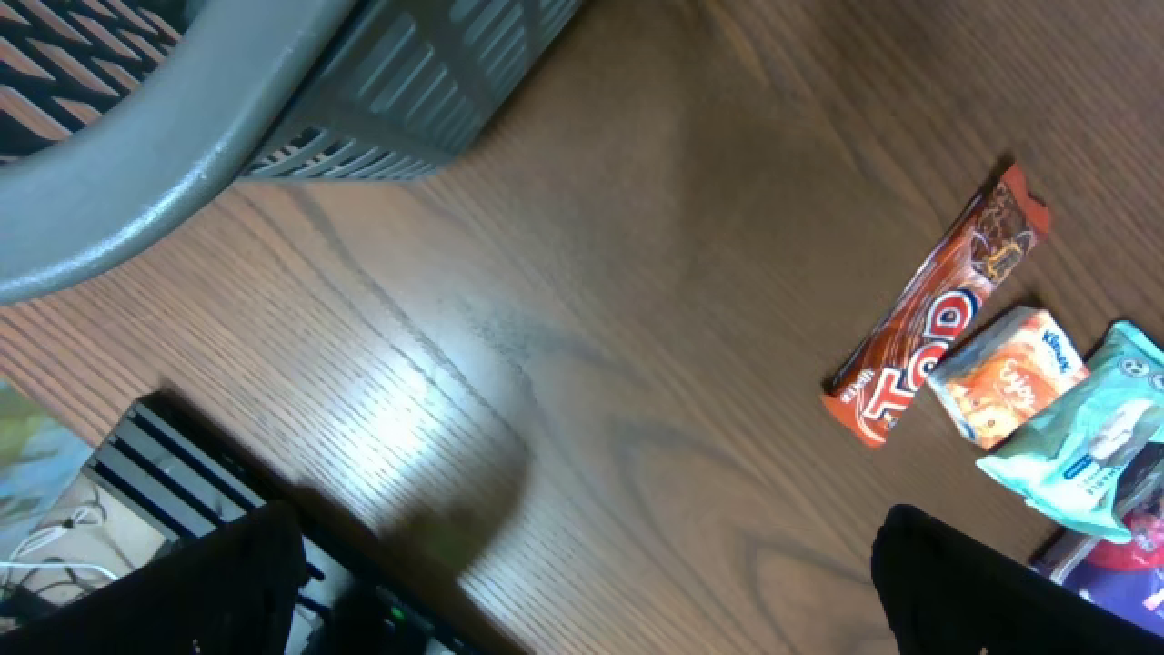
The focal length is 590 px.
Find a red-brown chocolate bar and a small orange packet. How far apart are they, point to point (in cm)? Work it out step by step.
Red-brown chocolate bar: at (1001, 226), depth ≈ 33.6 cm
Small orange packet: at (1015, 366), depth ≈ 33.3 cm
Gap in the image plane ≈ 8.1 cm
Depth gap = 33.6 - 33.3 = 0.3 cm
Total distance = √(gap in the image plane² + depth gap²) = √(8.1² + 0.3²) = 8.1 cm
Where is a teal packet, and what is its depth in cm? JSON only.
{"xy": [1061, 463], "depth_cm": 33.6}
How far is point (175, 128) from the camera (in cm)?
11.3
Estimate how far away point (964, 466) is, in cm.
37.5
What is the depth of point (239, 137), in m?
0.114
